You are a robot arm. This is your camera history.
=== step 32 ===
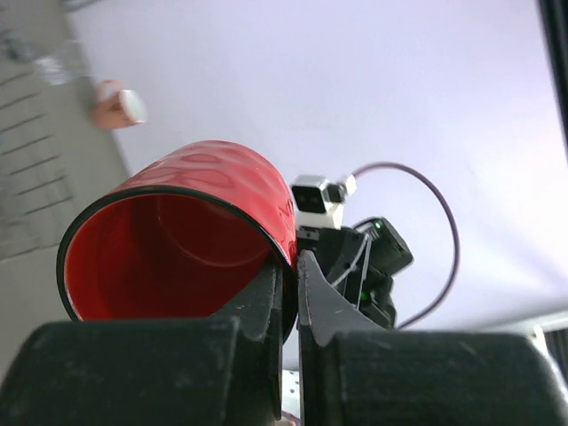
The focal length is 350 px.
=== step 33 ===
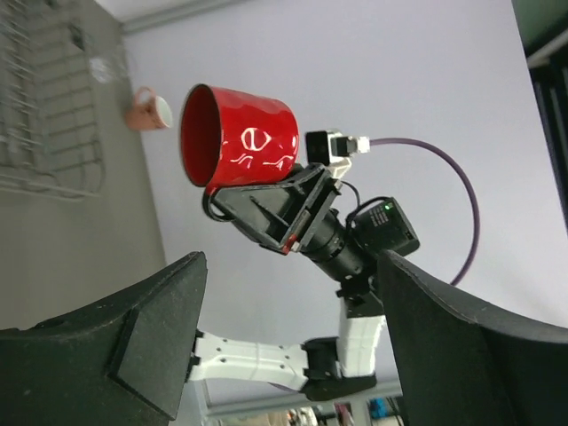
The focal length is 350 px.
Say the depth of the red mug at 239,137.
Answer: It's 28.3 centimetres away.
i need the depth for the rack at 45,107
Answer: 55.1 centimetres.
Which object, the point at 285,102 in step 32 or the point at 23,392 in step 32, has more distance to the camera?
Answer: The point at 285,102 in step 32.
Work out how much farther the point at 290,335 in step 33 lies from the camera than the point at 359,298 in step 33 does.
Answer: My estimate is 42.4 centimetres.
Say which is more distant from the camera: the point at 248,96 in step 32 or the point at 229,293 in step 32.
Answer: The point at 248,96 in step 32, it's more distant.
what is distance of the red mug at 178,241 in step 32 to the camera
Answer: About 18.2 centimetres from the camera.
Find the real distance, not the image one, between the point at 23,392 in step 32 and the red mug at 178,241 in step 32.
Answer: Just about 15.5 centimetres.
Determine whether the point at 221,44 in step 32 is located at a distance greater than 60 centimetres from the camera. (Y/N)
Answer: Y
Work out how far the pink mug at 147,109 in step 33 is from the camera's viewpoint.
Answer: The camera is 76.8 centimetres from the pink mug at 147,109 in step 33.
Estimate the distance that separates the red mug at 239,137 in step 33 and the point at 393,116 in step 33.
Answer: Close to 63.0 centimetres.
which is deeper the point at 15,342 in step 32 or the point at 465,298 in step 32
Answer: I think the point at 465,298 in step 32.
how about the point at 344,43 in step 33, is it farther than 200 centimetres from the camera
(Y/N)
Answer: N
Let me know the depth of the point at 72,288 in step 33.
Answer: I'd estimate 53.8 centimetres.
